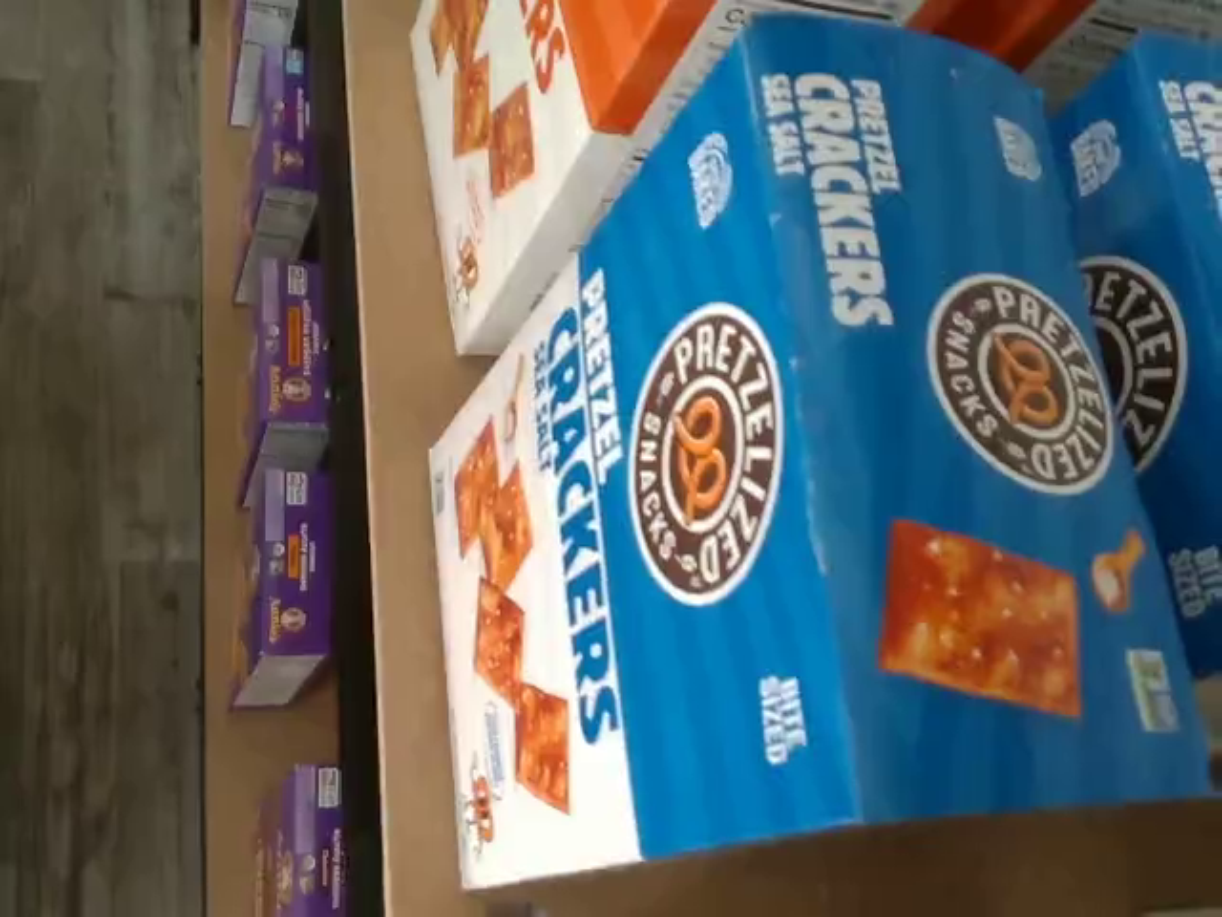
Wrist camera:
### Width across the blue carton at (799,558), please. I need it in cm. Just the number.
13.9

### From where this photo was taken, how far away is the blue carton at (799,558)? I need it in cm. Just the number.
18.4

